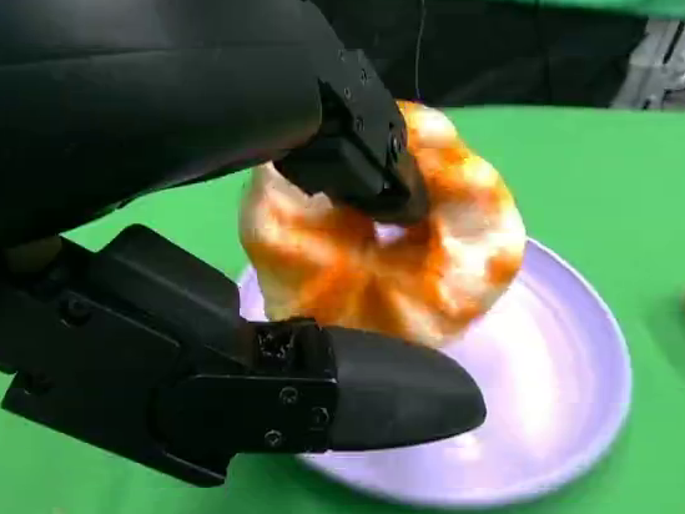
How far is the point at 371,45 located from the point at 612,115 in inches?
18.08

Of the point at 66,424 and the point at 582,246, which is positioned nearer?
the point at 66,424

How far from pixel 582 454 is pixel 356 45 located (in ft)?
2.678

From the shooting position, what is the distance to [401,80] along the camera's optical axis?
2.874 ft

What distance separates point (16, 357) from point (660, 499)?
0.237m

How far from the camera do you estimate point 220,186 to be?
1.315 feet

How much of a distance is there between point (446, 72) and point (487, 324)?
680 millimetres

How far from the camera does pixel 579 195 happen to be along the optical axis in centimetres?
39.8

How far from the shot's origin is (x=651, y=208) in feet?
1.255

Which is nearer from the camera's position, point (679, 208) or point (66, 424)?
point (66, 424)

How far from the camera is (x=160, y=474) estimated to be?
20.4 cm

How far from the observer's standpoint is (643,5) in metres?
0.742

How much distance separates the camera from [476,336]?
0.270 metres

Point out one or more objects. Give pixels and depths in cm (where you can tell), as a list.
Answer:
- lilac plate (555,399): 23.4 cm
- orange-and-white swirled bread (387,262)

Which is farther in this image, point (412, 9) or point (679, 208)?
point (412, 9)

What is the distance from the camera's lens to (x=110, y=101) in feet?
0.186

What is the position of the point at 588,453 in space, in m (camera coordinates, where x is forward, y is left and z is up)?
(0.191, -0.096, -0.077)

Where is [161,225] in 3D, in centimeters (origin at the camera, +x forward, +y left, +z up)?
(35.4, 13.1, 2.3)
